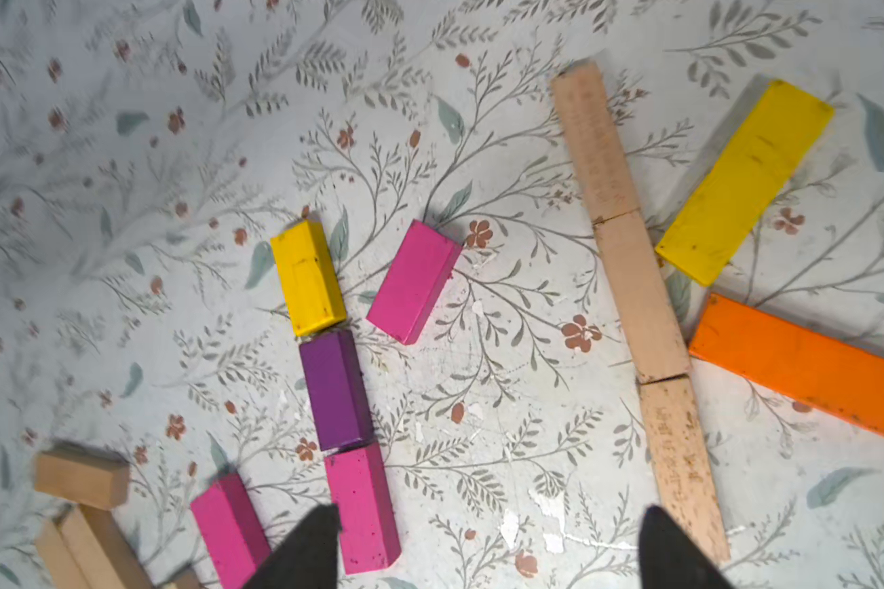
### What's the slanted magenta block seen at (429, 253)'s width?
In reality, the slanted magenta block seen at (429, 253) is 3.2 centimetres wide.

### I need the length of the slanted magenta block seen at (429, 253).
The length of the slanted magenta block seen at (429, 253) is about 6.0 centimetres.

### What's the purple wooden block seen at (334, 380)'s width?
The purple wooden block seen at (334, 380) measures 3.2 centimetres across.

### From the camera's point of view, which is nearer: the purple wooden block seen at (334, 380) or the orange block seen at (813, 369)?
In the comparison between the purple wooden block seen at (334, 380) and the orange block seen at (813, 369), the closer to the camera is the orange block.

